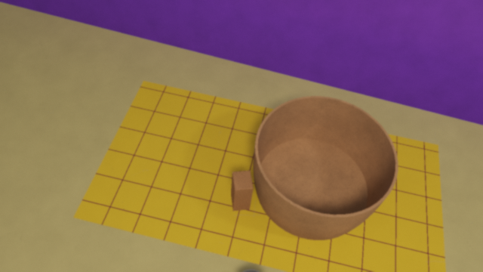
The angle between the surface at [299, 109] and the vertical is 1 deg.
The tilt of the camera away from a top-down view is 35 deg.
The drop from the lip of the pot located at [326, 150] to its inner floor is 115 millimeters.
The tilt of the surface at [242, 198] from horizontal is 90 deg.
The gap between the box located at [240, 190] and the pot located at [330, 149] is 7 millimeters.
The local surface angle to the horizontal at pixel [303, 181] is 0 deg.
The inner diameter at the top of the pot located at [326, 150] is 225 millimeters.
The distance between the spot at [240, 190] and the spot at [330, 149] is 236 millimeters.
